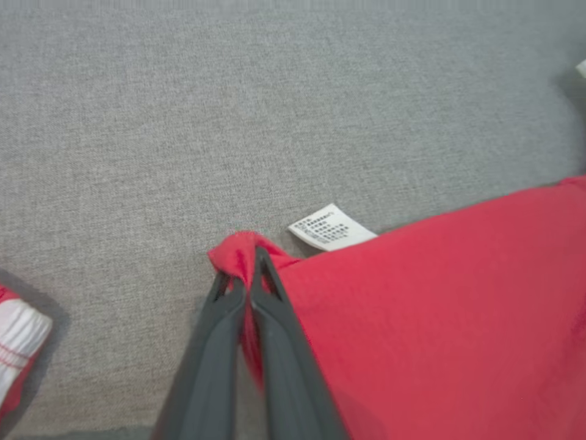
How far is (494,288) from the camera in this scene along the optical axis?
6.28 inches

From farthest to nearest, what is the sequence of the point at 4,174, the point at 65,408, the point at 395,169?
the point at 395,169 → the point at 4,174 → the point at 65,408

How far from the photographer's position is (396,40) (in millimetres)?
218

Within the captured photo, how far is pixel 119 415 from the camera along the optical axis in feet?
0.334

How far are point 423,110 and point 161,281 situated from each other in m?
0.180

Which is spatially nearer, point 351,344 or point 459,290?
point 351,344

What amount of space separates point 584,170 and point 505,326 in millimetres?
136

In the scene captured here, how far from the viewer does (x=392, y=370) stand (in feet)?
0.436

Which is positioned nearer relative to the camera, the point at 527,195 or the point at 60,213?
the point at 60,213

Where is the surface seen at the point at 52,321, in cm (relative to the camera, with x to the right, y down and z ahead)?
(-9.6, 4.0, 10.6)

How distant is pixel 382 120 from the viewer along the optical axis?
184mm

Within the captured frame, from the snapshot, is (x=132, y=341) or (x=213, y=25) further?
(x=213, y=25)

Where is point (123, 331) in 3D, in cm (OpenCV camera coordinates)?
(-6.8, 4.5, 11.1)

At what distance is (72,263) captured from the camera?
0.114m

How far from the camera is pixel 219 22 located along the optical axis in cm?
18.8

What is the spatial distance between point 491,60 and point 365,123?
13.2 cm

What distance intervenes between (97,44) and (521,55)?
11.86 inches

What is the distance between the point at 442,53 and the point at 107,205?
23.9cm

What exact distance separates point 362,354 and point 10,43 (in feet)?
0.811

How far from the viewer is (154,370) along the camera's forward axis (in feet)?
0.360

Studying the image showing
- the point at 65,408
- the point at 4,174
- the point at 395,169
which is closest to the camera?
the point at 65,408

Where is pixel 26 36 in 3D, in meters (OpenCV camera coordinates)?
(-0.152, -0.107, 0.152)

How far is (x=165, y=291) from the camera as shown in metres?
0.120
